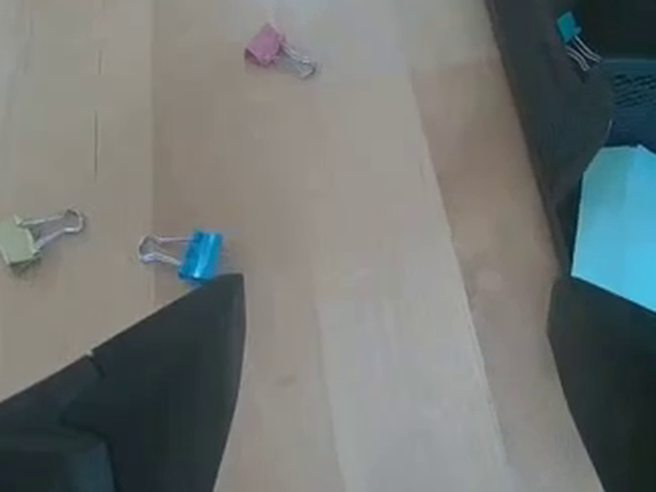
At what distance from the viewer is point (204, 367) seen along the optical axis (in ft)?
0.295

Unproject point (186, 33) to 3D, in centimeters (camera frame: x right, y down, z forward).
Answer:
(-5.3, -7.9, 24.2)

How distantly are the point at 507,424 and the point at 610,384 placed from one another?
104mm

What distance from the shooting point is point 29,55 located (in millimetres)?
229

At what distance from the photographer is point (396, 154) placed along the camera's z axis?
0.226 meters

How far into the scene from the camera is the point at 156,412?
0.074 metres

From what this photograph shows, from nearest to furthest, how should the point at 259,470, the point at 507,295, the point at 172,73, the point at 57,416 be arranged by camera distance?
the point at 57,416 → the point at 259,470 → the point at 507,295 → the point at 172,73

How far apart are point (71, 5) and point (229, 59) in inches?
2.51

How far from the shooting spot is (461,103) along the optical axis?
0.788 feet

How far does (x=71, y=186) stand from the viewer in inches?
8.10

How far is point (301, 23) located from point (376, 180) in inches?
3.01

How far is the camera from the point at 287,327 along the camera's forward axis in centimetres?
19.2

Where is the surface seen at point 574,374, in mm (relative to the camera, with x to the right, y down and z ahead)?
(37, 19, 98)

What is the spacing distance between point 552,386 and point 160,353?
0.145 metres

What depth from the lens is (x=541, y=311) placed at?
20.3 centimetres

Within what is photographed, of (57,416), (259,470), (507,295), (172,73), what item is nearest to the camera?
(57,416)

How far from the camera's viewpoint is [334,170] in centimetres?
22.0

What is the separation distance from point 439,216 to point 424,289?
0.027m

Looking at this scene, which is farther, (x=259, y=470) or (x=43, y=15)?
(x=43, y=15)

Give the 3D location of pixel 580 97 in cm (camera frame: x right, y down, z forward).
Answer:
(7.7, -4.5, 19.6)

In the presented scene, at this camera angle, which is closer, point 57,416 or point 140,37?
point 57,416

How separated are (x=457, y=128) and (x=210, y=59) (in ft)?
0.304
